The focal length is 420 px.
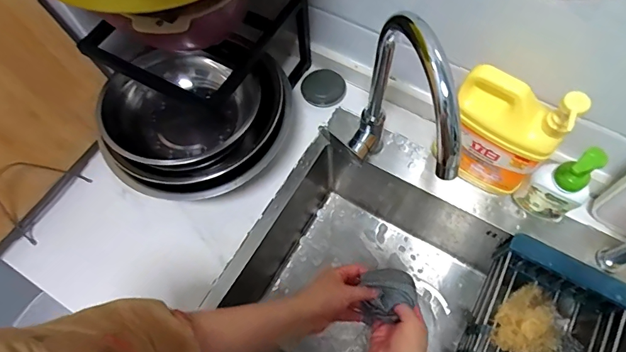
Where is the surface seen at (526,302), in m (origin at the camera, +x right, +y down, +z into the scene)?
(0.350, 0.208, 0.677)

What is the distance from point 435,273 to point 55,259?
0.720 metres

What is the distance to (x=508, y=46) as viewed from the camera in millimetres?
679

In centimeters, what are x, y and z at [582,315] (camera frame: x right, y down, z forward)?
(48.0, 24.9, 73.5)

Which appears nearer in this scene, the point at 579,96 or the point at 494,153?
the point at 579,96

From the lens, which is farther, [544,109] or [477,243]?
[477,243]

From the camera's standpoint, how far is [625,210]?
0.641 metres

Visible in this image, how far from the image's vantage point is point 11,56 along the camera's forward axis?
1.775 feet

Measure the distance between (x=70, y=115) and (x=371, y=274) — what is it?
51.4 centimetres

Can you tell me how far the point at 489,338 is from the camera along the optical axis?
2.198 ft

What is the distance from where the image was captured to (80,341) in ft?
0.997

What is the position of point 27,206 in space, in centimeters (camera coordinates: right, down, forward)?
(-45.8, 4.9, 67.0)

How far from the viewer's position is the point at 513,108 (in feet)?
1.753

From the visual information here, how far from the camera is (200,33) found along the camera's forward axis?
1.845 feet

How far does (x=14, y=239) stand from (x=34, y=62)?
0.997 feet

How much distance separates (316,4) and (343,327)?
0.581 metres

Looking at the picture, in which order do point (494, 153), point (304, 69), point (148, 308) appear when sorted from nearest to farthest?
point (148, 308)
point (494, 153)
point (304, 69)

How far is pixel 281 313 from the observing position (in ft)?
1.646

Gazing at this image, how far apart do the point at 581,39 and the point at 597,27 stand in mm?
25

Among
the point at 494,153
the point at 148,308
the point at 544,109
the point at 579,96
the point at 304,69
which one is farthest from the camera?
the point at 304,69

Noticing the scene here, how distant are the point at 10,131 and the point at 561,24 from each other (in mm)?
825

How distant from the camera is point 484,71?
53.4 cm

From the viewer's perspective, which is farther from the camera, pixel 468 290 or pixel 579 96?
pixel 468 290
